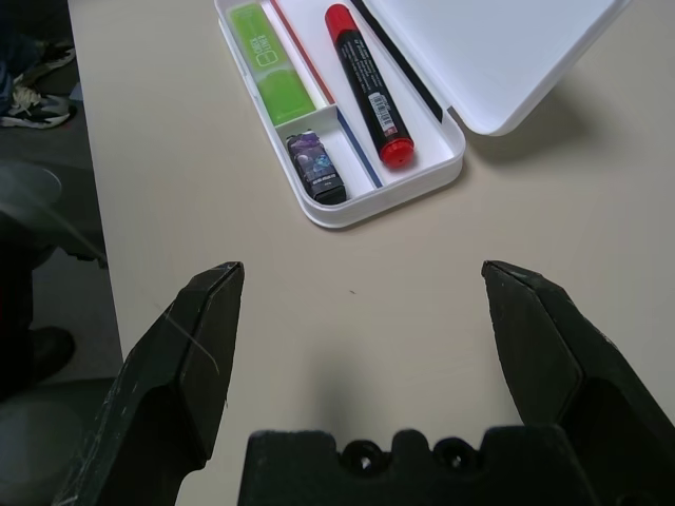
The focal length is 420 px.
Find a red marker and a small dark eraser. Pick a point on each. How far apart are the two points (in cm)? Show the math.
Red marker: pixel (394, 144), depth ≈ 20.0 cm
Small dark eraser: pixel (322, 181), depth ≈ 19.5 cm
Gap in the image plane ≈ 4.0 cm
Depth gap = 20.0 − 19.5 = 0.5 cm
Straight-line distance = √(gap in the image plane² + depth gap²) = √(4.0² + 0.5²) = 4.0 cm
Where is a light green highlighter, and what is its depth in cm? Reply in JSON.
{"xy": [282, 90], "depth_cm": 22.3}
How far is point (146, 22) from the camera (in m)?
0.284
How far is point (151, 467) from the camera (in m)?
0.072
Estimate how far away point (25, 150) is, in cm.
125.0
